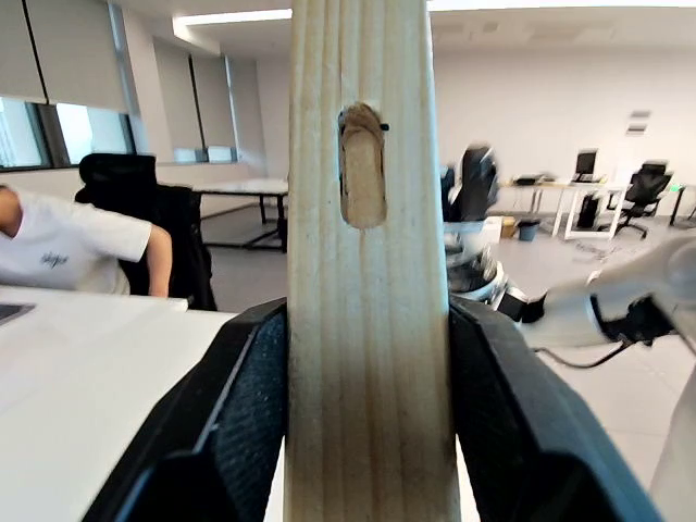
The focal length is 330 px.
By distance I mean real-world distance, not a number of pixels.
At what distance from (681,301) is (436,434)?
0.296 meters

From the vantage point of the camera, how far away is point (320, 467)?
0.254 feet

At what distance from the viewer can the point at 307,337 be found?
0.265 ft

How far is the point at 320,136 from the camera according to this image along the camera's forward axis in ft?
0.287

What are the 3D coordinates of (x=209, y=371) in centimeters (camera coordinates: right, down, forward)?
(-2.8, 1.7, 6.2)

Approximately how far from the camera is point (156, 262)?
1.053 m

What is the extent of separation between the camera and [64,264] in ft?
3.056

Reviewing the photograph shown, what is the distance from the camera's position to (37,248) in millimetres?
896

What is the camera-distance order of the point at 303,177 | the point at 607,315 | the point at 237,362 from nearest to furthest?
the point at 237,362 < the point at 303,177 < the point at 607,315

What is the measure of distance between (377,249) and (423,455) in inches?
1.96

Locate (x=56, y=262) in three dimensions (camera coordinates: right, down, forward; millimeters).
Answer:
(-846, -54, 922)

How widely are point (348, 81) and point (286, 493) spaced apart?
0.106 m

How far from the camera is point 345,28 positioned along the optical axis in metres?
0.093

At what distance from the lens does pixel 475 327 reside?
70mm

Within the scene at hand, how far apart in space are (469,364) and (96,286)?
4.045 feet

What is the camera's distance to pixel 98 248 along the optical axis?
96.1 cm

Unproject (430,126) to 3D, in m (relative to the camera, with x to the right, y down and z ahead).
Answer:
(0.019, -0.041, 0.088)

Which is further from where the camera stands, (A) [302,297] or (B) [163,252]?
(B) [163,252]

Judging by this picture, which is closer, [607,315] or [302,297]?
[302,297]

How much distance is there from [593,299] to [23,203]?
4.154ft

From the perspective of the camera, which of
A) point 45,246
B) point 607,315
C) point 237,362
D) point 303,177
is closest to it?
point 237,362

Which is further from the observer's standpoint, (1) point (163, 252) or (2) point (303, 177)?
(1) point (163, 252)

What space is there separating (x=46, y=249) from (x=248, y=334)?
1185mm
